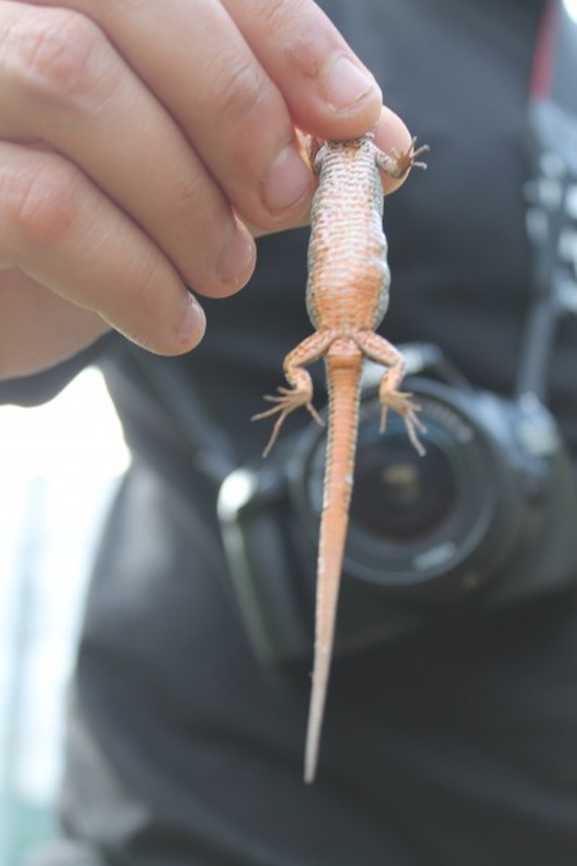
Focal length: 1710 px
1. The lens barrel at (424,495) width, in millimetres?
Approximately 69mm
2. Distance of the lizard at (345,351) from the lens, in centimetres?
Approximately 31.8cm
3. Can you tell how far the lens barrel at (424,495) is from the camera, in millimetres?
Approximately 528mm
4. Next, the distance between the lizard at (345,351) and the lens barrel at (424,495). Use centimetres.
Approximately 21.5cm
